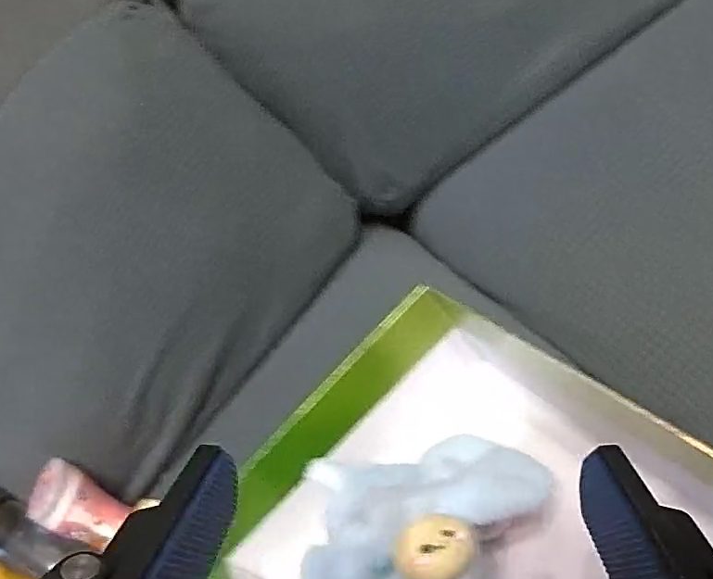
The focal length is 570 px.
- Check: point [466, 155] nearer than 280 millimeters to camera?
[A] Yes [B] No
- [B]
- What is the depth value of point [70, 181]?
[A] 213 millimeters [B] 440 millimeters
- [B]
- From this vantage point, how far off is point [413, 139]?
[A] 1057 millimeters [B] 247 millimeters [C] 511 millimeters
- [C]
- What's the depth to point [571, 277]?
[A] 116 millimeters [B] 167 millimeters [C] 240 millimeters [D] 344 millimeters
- [D]
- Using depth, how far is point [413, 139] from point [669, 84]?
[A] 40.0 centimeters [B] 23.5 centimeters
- [B]
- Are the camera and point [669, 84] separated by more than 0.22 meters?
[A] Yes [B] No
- [A]
